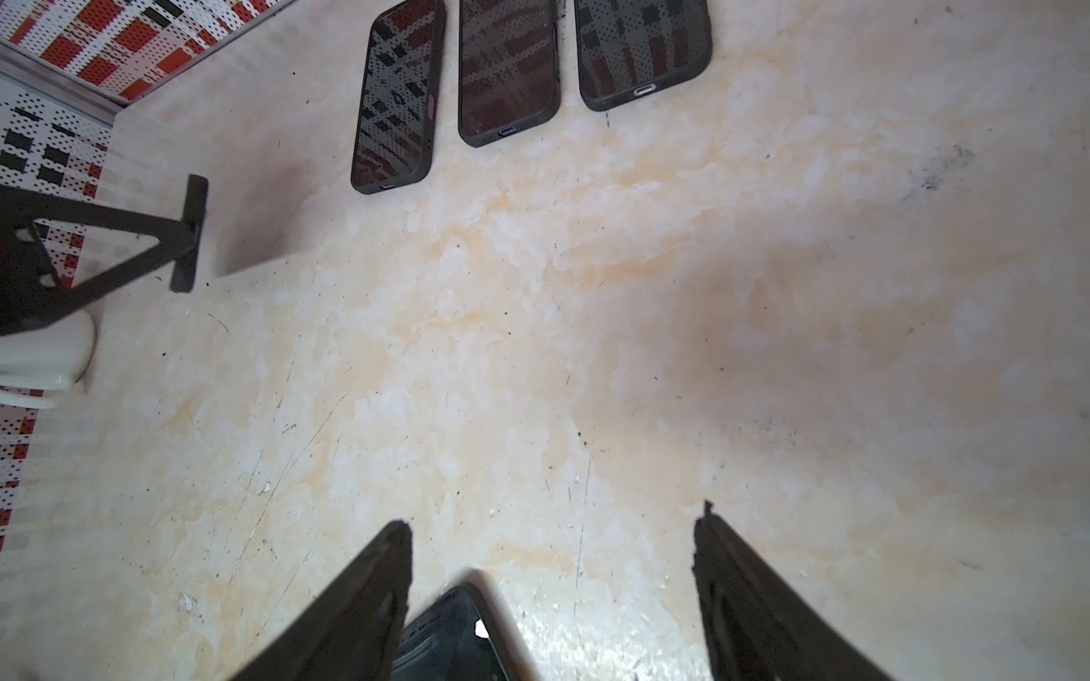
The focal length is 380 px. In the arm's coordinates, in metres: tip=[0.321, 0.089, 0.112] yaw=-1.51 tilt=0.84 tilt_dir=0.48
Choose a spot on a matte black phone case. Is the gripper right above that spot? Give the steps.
Matte black phone case: pixel (497, 36)
Where the gripper would land: (634, 500)
Gap right in the image ≈ -0.069 m
Gap up in the image ≈ 0.278 m
Image right, in the arm's axes = (cos(yaw), sin(yaw)) = (cos(-1.51), sin(-1.51)) = (0.061, -0.998)
Image up, in the arm's axes = (-sin(yaw), cos(yaw)) = (0.998, 0.061)
Move = gap right * image right + gap up * image up = -0.069 * (0.061, -0.998) + 0.278 * (0.998, 0.061) = (0.273, 0.086) m
New position = tip + move = (0.321, 0.089) + (0.273, 0.086) = (0.594, 0.175) m
Distance to move = sqrt(0.273^2 + 0.086^2) = 0.286 m
Lined up (within 0.02 m)? 0.286 >= 0.02, so no
